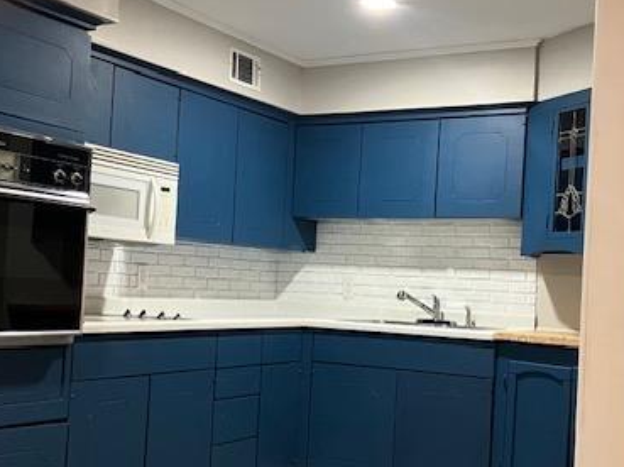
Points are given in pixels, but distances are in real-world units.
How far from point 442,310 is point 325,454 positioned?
1.11m

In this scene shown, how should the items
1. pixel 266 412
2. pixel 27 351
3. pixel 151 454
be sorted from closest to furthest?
1. pixel 27 351
2. pixel 151 454
3. pixel 266 412

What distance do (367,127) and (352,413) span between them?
5.54ft

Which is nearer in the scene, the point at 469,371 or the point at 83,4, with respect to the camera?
the point at 83,4

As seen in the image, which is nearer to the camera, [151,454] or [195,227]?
[151,454]

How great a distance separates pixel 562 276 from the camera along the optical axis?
4.64m

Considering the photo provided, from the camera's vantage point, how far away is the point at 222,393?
165 inches

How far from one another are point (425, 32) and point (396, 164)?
0.79m

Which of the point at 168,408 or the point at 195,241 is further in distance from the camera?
the point at 195,241

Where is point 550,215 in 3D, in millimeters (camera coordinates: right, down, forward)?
(1224, -92, 4346)

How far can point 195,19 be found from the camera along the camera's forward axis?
450cm

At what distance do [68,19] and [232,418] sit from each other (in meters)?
2.01

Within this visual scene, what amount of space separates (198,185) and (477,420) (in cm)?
189

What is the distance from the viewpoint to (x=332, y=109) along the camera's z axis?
5250 mm

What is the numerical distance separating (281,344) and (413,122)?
4.86ft

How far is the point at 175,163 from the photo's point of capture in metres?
4.38

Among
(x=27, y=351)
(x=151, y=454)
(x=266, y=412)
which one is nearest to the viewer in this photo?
(x=27, y=351)

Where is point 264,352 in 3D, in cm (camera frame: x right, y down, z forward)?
(-25, 63, 450)

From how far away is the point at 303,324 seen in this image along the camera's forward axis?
15.6 feet

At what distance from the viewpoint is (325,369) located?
15.5 feet

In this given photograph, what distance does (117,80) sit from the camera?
4082 millimetres

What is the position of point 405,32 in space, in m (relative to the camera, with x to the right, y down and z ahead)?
(0.50, -1.06, 4.60)

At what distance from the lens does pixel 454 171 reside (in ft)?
15.7
